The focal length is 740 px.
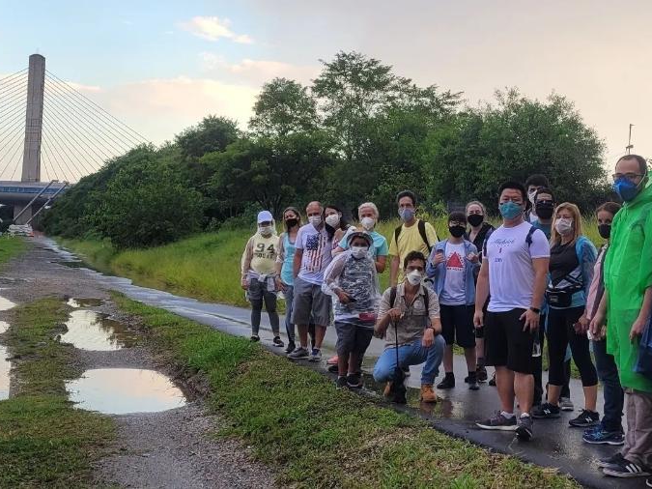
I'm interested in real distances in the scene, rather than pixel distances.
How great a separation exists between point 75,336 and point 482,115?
18820 mm

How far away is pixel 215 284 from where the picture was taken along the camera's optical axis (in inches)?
814

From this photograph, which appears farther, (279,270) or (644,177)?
(279,270)

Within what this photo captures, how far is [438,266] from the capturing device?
6939mm

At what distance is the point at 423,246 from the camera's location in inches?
282

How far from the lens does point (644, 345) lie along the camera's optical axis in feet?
13.8

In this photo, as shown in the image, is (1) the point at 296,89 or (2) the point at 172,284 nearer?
(2) the point at 172,284

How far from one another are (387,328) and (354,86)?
39.7 meters

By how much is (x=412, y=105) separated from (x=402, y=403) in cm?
4050

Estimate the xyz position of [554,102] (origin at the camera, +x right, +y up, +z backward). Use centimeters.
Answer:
(753, 467, -2496)

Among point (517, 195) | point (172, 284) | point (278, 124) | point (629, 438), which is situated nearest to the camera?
point (629, 438)

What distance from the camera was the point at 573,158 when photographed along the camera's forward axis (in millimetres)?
23323

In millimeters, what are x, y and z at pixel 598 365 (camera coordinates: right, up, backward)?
(1890, -843, -5283)

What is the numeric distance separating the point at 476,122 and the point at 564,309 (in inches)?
826

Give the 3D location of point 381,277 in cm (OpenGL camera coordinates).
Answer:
(119, -72, -1619)

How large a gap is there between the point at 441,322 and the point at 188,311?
29.9 feet

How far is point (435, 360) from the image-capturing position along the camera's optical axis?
6436 millimetres

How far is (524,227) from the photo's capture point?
5241 millimetres

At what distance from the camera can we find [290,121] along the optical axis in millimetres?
46791

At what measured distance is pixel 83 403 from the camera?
748 centimetres

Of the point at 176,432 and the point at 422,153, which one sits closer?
the point at 176,432

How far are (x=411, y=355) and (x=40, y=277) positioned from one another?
2076 cm

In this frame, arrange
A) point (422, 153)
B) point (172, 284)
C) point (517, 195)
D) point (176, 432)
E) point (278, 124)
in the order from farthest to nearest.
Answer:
point (278, 124) → point (422, 153) → point (172, 284) → point (176, 432) → point (517, 195)
